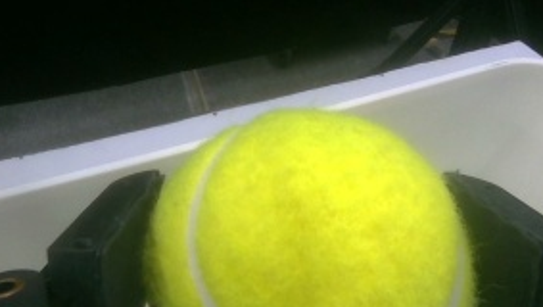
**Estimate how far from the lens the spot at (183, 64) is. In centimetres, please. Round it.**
The spot at (183, 64) sits about 106 cm away.

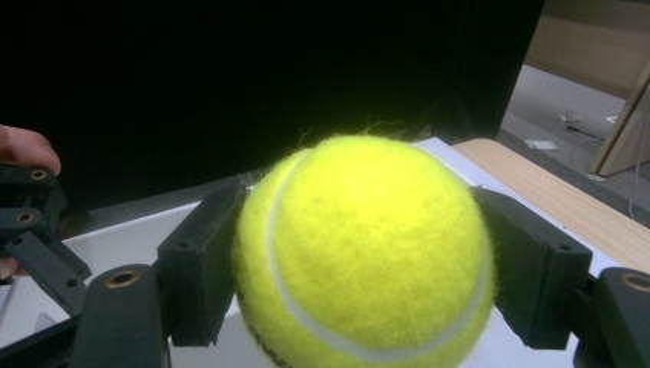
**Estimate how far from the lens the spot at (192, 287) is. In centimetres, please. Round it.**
The spot at (192, 287) sits about 6 cm away.

